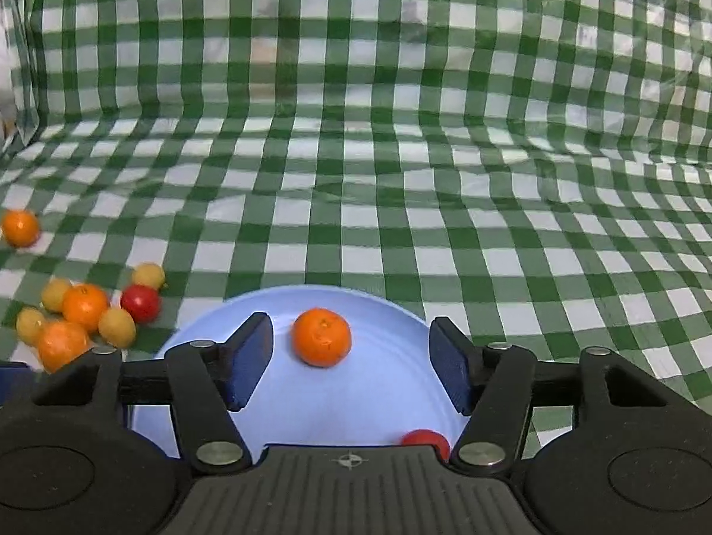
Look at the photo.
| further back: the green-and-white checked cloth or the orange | The green-and-white checked cloth. |
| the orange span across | 3.7 centimeters. |
